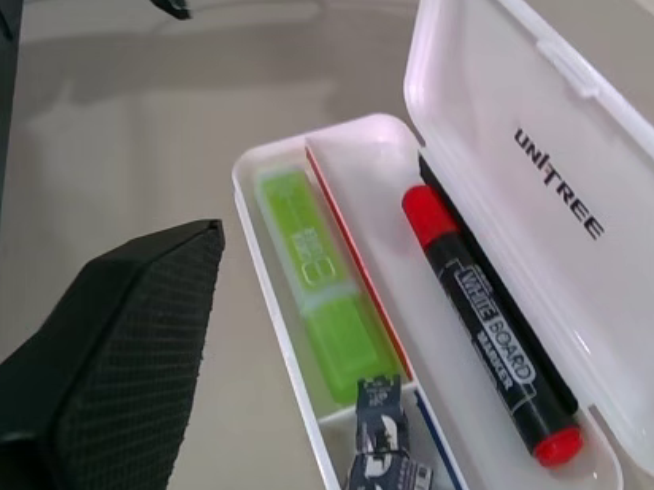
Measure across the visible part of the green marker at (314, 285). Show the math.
True size ≈ 2.1 cm
Opposite edges: (294, 294), (349, 272)
Apparent size = √((349 − 294)² + (294 − 272)²) = 59 px
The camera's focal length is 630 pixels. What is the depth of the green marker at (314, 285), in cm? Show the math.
Distance from the camera = focal length × true size / apparent size = 630 × 2.1 / 59 = 22.4 cm
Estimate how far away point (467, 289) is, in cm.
22.5
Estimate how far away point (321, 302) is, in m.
0.223
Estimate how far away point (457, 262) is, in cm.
23.3
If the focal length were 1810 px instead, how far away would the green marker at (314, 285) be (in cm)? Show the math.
Distance from the camera = focal length × true size / apparent size = 1810 × 2.1 / 59 = 64.4 cm
